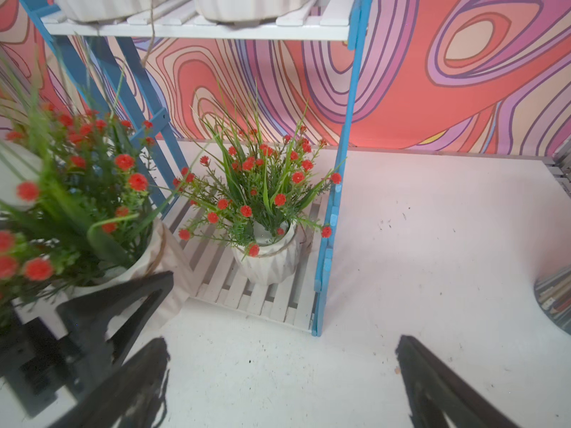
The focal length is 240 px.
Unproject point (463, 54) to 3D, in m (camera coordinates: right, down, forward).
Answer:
(0.297, -0.249, 0.396)

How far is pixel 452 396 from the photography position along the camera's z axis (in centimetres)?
6.6

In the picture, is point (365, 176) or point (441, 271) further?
point (365, 176)

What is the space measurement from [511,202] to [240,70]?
54.5 cm

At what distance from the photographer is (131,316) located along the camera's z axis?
18.2 centimetres

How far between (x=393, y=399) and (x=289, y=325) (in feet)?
0.44

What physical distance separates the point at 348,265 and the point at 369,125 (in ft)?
1.01

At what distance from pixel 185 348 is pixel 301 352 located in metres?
0.14

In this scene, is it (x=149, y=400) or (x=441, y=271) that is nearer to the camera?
(x=149, y=400)

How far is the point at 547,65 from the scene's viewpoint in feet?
1.26

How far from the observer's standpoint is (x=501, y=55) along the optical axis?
38.7 centimetres

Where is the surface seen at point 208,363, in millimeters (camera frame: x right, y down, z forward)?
(-92, 167, 288)

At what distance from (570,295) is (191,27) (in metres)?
0.46

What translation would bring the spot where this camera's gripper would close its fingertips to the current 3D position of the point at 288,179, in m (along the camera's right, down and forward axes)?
(0.001, -0.080, 0.128)

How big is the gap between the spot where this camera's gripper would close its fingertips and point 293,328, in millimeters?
229

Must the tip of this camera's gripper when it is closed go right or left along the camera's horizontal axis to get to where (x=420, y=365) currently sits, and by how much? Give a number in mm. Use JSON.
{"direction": "right", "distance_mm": 44}

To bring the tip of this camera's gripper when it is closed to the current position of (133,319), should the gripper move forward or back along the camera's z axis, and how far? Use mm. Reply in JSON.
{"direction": "forward", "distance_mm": 86}

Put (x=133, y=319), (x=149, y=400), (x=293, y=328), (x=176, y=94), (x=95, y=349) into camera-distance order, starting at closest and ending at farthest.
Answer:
1. (x=149, y=400)
2. (x=95, y=349)
3. (x=133, y=319)
4. (x=293, y=328)
5. (x=176, y=94)

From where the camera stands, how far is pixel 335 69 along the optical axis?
45.4 cm

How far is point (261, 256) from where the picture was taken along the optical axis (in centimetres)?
27.4

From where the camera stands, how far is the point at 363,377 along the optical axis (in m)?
0.27

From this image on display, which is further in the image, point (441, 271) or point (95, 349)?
point (441, 271)

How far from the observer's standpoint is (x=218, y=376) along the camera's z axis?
28.0cm

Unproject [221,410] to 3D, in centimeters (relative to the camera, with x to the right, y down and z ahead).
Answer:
(-6.9, 19.9, 26.1)

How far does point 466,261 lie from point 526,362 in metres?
0.12

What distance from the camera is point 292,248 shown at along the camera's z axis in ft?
0.95

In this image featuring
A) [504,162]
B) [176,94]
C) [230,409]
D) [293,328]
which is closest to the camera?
[230,409]
